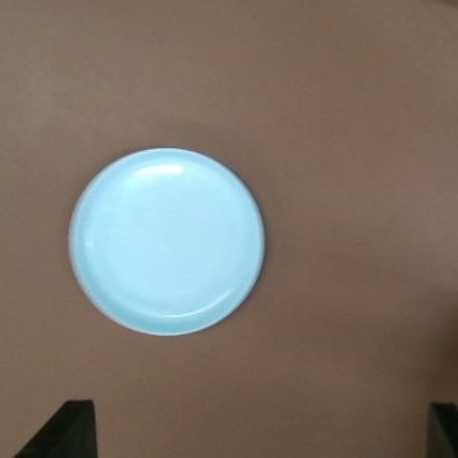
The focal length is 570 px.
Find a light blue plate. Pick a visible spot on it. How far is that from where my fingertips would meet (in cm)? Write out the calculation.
Where the fingertips would meet: at (261, 434), depth ≈ 16.4 cm
Light blue plate: at (167, 226), depth ≈ 56.5 cm
Forward = object depth - fingertip depth = 56.5 - 16.4 = 40.1 cm
Right of the fingertips ≈ -11.9 cm
Down from the fingertips ≈ -5.8 cm
Total distance = √(forward² + right² + down²) = √(40.1² + (-11.9)² + (-5.8)²) = 42.2 cm
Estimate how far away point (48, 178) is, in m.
0.557
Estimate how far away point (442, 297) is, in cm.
60.7
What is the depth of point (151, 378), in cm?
58.1
